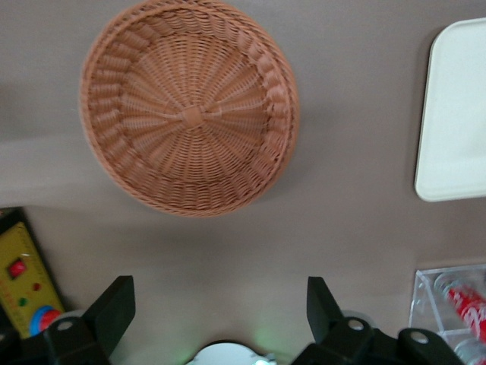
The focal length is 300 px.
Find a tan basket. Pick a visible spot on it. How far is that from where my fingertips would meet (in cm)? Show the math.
Where the fingertips would meet: pixel (223, 280), depth ≈ 16.3 cm
Tan basket: pixel (190, 103), depth ≈ 42.8 cm
Forward = object depth - fingertip depth = 42.8 - 16.3 = 26.5 cm
Right of the fingertips ≈ -6.8 cm
Down from the fingertips ≈ -17.4 cm
Straight-line distance = sqrt(forward^2 + right^2 + down^2) = sqrt(26.5^2 + (-6.8)^2 + (-17.4)^2) = 32.4 cm
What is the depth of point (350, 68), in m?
0.42
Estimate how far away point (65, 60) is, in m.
0.42
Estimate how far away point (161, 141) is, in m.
0.45
